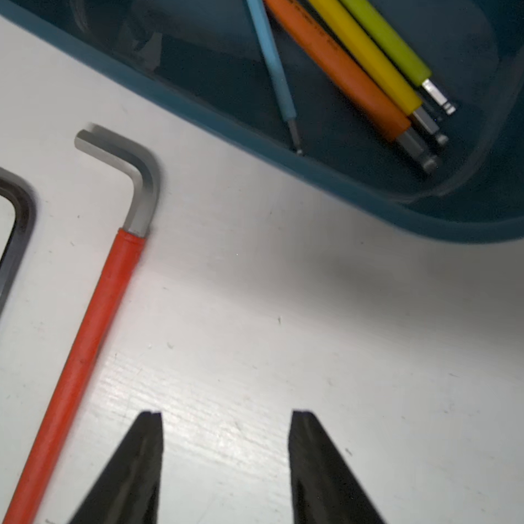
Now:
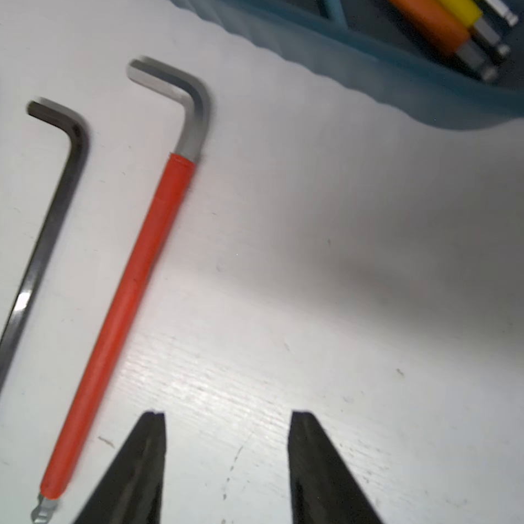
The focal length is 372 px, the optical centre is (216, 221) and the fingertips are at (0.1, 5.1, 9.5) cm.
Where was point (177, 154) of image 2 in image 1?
[126, 230]
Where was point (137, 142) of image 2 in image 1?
[86, 212]
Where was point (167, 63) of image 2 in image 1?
[116, 132]
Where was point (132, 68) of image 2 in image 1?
[79, 139]
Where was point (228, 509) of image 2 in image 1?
out of view
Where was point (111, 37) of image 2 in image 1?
[57, 102]
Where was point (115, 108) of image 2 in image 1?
[62, 175]
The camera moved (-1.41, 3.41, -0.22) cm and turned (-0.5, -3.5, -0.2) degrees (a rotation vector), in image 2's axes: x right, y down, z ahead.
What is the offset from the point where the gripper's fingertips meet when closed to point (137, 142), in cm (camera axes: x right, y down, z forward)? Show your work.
Match in image 1: (86, 212)
Lens distortion: small, but non-square pixels can throw off triangulation
Estimated depth ≈ 20.4 cm
Right of the camera ≈ -4.4 cm
Down from the camera ≈ -4.0 cm
From the fingertips = (right, down, depth) - fingertips = (-4.4, -4.0, 20.4) - (0.1, 5.1, 9.5) = (-4.5, -9.1, 10.9) cm
Would closing now pinch that exact spot? no
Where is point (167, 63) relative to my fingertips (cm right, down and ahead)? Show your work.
Match in image 1: (116, 132)
Lens distortion: small, but non-square pixels can throw off triangulation
Estimated depth ≈ 20.1 cm
Right of the camera ≈ -2.7 cm
Down from the camera ≈ -7.9 cm
From the fingertips = (right, down, depth) - fingertips = (-2.7, -7.9, 20.1) - (0.1, 5.1, 9.5) = (-2.8, -13.0, 10.6) cm
Would closing now pinch that exact spot? no
